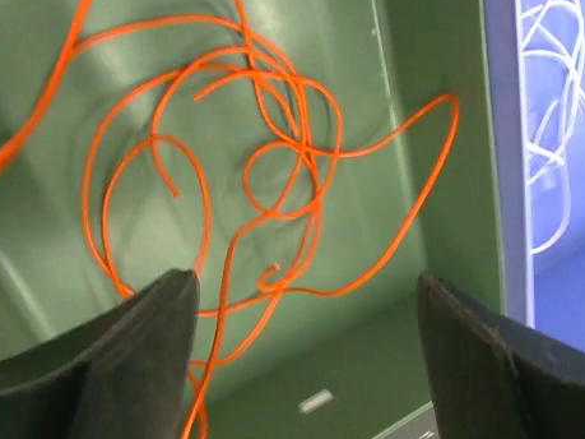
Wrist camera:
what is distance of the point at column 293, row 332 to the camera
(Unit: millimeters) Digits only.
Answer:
248
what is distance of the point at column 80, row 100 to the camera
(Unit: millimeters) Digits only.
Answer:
174
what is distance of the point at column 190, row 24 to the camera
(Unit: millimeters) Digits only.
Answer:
181
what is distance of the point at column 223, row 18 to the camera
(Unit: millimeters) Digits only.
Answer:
185
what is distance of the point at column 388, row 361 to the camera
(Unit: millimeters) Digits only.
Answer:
235
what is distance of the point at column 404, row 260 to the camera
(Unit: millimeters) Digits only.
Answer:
263
